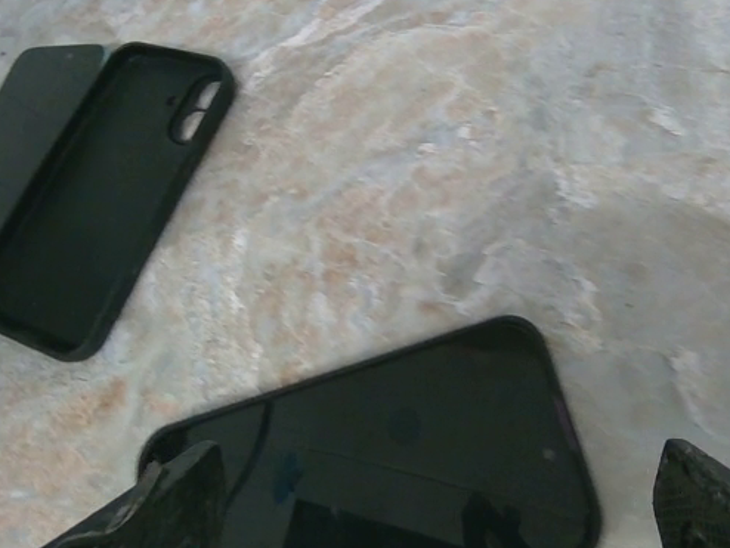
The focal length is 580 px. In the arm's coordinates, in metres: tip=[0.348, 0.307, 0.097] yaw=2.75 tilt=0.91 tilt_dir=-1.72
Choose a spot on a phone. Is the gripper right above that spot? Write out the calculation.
Phone: at (405, 479)
Where the gripper would land: (521, 492)
Gap right in the image ≈ -0.034 m
Gap up in the image ≈ 0.004 m
Image right, in the arm's axes = (cos(yaw), sin(yaw)) = (cos(2.75), sin(2.75)) = (-0.924, 0.382)
Image up, in the arm's axes = (-sin(yaw), cos(yaw)) = (-0.382, -0.924)
Move = gap right × image right + gap up × image up = -0.034 × (-0.924, 0.382) + 0.004 × (-0.382, -0.924) = (0.030, -0.017) m
Target = tip + move = (0.348, 0.307) + (0.030, -0.017) = (0.378, 0.290) m
Length of the move = √(0.030² + (-0.017)²) = 0.034 m
Lined up (within 0.02 m)? 0.034 ≥ 0.02, so no
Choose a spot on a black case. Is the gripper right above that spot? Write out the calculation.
Black case: at (55, 254)
Where the gripper would land: (521, 492)
Gap right in the image ≈ -0.205 m
Gap up in the image ≈ 0.100 m
Image right, in the arm's axes = (cos(yaw), sin(yaw)) = (cos(2.75), sin(2.75)) = (-0.924, 0.382)
Image up, in the arm's axes = (-sin(yaw), cos(yaw)) = (-0.382, -0.924)
Move = gap right × image right + gap up × image up = -0.205 × (-0.924, 0.382) + 0.100 × (-0.382, -0.924) = (0.151, -0.171) m
Target = tip + move = (0.348, 0.307) + (0.151, -0.171) = (0.499, 0.136) m
Length of the move = √(0.151² + (-0.171)²) = 0.228 m
Lined up (within 0.02 m)? 0.228 ≥ 0.02, so no
